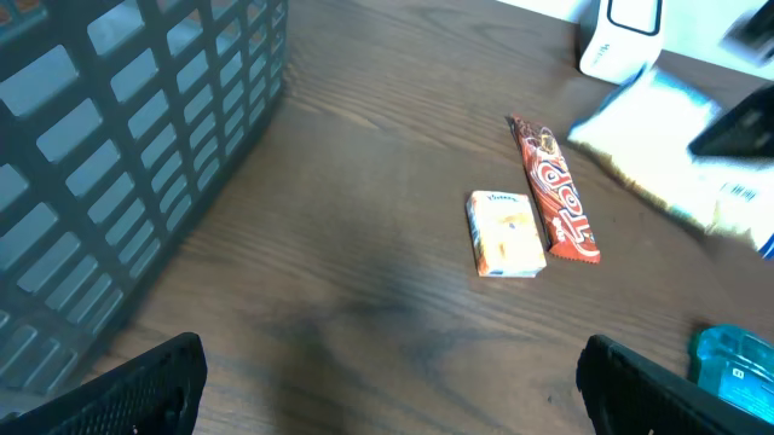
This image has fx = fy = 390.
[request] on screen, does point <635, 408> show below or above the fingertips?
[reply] In the photo, point <635, 408> is below the fingertips.
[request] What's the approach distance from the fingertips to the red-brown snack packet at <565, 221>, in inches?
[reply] For the fingertips to be even with the red-brown snack packet at <565, 221>, the arm must advance 9.9 inches.
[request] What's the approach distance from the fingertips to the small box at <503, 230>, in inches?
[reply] For the fingertips to be even with the small box at <503, 230>, the arm must advance 8.9 inches.
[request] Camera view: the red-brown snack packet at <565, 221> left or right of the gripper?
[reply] To reach the red-brown snack packet at <565, 221>, the hand has to go right.
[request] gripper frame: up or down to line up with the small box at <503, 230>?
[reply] For pointing at the small box at <503, 230>, the required vertical shift in the gripper's frame is down.
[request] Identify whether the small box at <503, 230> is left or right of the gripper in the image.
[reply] In the photo, the small box at <503, 230> is found to the right of the gripper.
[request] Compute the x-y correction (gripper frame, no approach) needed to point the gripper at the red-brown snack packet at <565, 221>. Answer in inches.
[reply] Aligning the claw with the red-brown snack packet at <565, 221> in the gripper's frame takes 6.3 inches right and 3.5 inches down.
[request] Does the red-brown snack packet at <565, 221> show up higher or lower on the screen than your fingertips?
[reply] The red-brown snack packet at <565, 221> is higher in the image.
